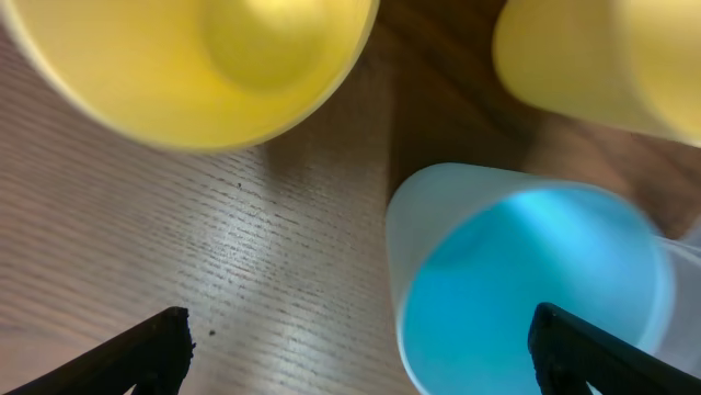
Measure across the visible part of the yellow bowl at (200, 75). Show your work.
Physical span ≈ 6.1 cm
Edge pixels: (45, 75), (345, 75)
Apparent span = 345 - 45 = 300 px
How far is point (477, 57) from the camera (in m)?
0.159
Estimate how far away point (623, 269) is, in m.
0.108
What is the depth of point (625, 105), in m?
0.090
